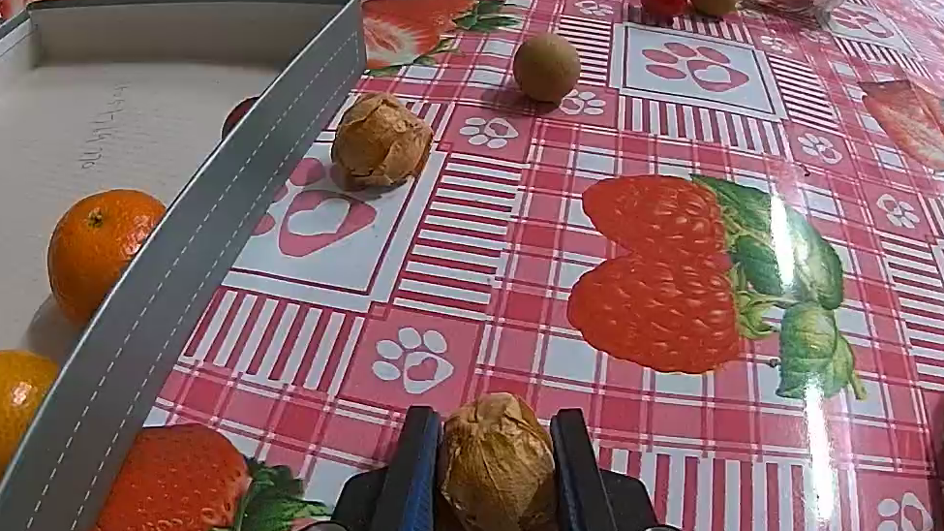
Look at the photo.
Q1. compared to the walnut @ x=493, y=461, is the round brown fruit @ x=547, y=68 farther from or closer to the camera?
A1. Farther

Q2. Is the round brown fruit @ x=547, y=68 too wide for a parallel gripper with a 1cm stroke? Yes or no?
A2. Yes

Q3. From what you can see on screen, is the walnut up or down from the round brown fruit @ x=547, y=68?
A3. Down

